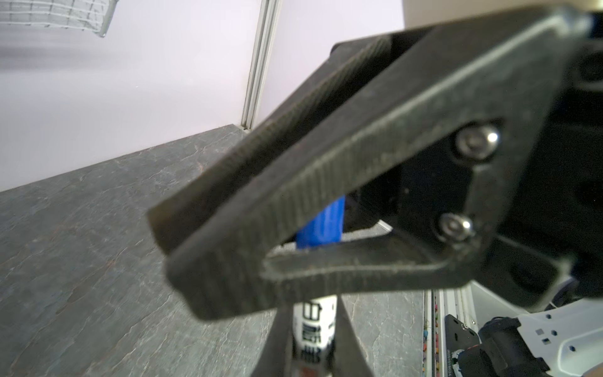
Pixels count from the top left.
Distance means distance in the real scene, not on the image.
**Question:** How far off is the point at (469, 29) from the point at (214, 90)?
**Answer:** 64.6 centimeters.

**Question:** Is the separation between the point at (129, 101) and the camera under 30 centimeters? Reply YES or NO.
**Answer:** NO.

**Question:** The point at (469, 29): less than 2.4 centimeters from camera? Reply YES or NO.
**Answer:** NO.

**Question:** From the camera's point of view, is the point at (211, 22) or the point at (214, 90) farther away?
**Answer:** The point at (214, 90).

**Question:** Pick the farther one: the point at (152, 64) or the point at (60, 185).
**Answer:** The point at (152, 64).

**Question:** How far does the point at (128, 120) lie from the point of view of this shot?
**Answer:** 43.5 centimeters.

